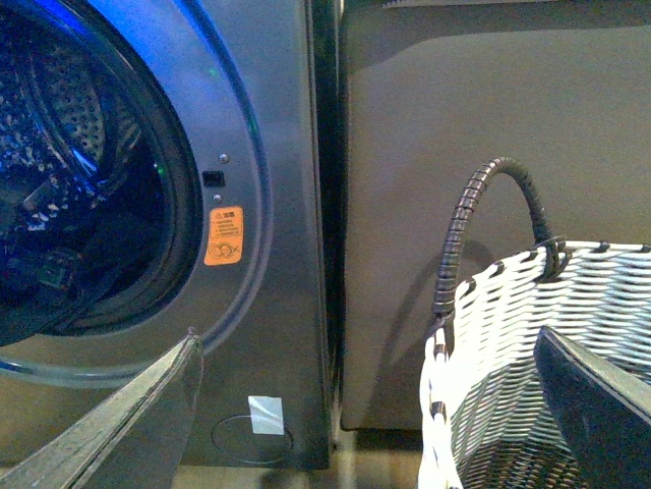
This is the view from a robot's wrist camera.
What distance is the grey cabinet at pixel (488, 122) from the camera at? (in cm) 32 cm
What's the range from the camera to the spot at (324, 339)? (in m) 0.42 m
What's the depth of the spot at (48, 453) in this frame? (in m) 0.06 m
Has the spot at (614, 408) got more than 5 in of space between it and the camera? nope
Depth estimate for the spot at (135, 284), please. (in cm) 41 cm
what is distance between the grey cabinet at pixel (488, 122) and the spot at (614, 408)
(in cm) 28 cm
